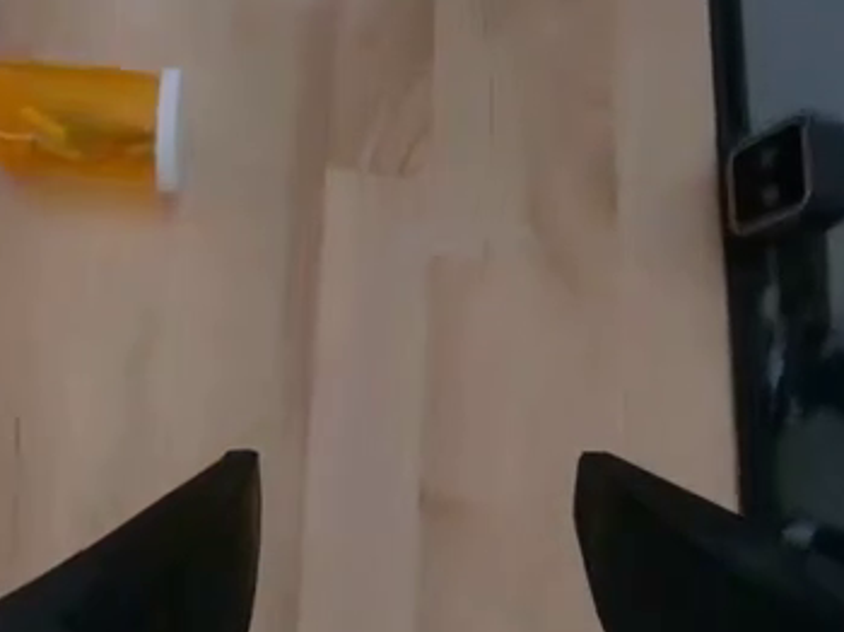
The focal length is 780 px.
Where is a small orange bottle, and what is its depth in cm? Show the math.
Location: (75, 119)
Edges: (80, 174), (84, 68)
Span in pixels = √((84 - 80)² + (174 - 68)²) = 106 px
Real span ≈ 3.8 cm
Depth = focal length · real span / span in pixels = 780 · 3.8 / 106 = 28.0 cm
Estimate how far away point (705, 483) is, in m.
0.35
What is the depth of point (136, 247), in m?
0.31
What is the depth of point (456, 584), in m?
0.31
